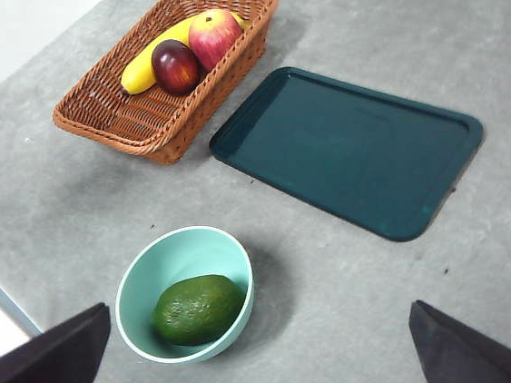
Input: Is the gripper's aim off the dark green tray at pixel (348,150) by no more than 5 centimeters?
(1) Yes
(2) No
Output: (2) No
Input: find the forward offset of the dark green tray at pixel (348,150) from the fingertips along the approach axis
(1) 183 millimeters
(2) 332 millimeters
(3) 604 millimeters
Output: (2) 332 millimeters
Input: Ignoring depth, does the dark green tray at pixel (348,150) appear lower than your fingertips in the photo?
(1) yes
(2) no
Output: (2) no
